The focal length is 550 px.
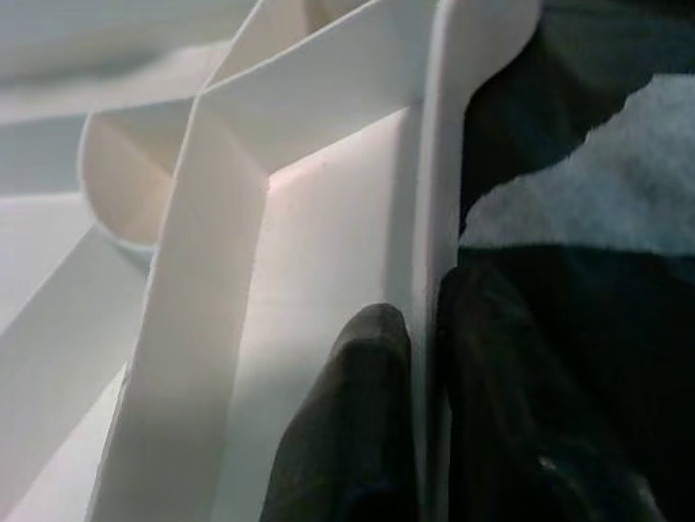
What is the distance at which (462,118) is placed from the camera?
0.124m

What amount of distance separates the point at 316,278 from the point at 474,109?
0.178 feet

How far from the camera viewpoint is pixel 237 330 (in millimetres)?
132

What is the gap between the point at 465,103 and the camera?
123mm

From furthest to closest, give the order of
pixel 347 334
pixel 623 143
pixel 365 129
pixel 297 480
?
pixel 365 129, pixel 623 143, pixel 347 334, pixel 297 480

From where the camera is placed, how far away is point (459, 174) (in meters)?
0.114

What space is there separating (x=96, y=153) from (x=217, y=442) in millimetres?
84

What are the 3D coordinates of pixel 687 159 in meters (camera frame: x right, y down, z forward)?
(0.065, -0.019, 0.102)

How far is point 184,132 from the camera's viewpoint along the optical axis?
0.482ft

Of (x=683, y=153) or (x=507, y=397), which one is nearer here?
(x=507, y=397)

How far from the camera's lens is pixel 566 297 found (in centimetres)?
9.9

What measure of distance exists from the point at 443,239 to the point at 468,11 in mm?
48

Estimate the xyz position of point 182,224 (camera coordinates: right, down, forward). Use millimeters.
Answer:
(-38, -9, 130)

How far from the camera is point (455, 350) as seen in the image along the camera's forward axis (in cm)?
7.6

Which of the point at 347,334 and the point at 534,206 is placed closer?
the point at 347,334

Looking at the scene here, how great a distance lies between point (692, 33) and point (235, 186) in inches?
4.35

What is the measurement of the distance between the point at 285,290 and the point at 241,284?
0.038 ft

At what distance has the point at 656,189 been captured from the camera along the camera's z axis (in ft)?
0.333

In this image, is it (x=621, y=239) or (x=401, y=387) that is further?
(x=621, y=239)

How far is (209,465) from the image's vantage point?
4.59 inches

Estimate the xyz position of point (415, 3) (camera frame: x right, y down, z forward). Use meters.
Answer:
(0.014, -0.053, 0.112)

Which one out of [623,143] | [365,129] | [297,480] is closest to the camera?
[297,480]
